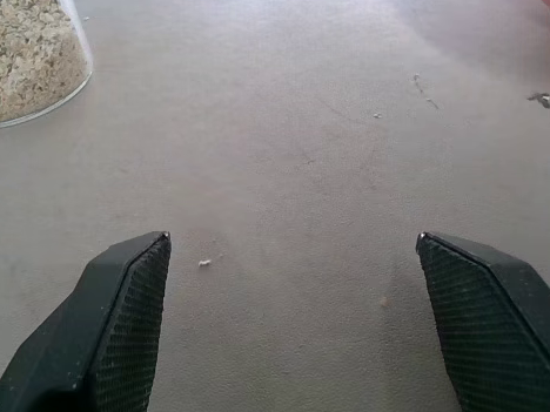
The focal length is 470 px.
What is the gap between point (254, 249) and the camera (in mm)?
121

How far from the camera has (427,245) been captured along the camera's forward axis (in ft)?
0.336

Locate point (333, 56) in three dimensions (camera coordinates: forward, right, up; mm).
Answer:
(184, 23, 58)

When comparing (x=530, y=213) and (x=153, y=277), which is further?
(x=530, y=213)

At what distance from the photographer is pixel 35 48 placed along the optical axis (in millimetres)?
159

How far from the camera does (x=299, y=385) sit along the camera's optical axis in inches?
3.76

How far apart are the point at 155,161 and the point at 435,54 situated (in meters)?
0.113

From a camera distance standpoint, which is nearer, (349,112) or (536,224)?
(536,224)

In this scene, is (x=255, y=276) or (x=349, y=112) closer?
(x=255, y=276)

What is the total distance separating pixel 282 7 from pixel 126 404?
0.193 m

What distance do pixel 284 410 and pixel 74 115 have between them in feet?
0.425

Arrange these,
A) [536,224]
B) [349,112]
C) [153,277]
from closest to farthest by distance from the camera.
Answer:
[153,277]
[536,224]
[349,112]

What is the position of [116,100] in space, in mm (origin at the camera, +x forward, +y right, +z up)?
(173, -59, 40)

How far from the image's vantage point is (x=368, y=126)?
0.154 meters

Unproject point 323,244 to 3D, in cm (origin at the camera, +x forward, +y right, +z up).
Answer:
(12.1, 1.3, -1.0)

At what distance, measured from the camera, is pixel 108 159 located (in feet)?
0.491

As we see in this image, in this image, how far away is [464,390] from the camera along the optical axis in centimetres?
8.2

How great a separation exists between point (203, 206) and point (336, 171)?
1.59 inches

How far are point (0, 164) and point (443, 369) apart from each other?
145 millimetres

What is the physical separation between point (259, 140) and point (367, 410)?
9.0cm

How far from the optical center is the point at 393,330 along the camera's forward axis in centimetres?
10.3

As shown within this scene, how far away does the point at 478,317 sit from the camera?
7.7cm

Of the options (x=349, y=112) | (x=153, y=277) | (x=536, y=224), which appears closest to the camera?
(x=153, y=277)
